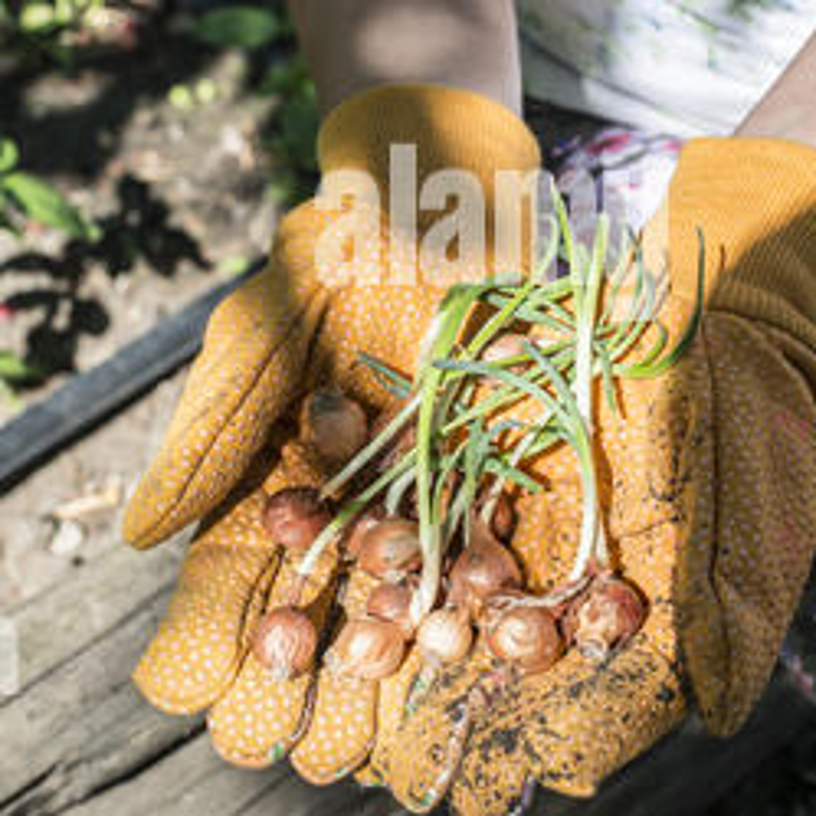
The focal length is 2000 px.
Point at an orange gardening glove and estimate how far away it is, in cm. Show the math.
Pixel: (270, 440)
Opposite edges: (217, 748), (401, 86)
Apparent size = √((401 − 217)² + (748 − 86)²) = 687 px
Actual size ≈ 21.4 cm
Depth = focal length × actual size ÷ apparent size = 2000 × 21.4 ÷ 687 = 62.3 cm
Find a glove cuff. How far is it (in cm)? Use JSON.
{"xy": [778, 224], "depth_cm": 62.2}
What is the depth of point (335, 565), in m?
0.64
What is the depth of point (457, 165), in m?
0.66
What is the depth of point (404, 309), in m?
0.65
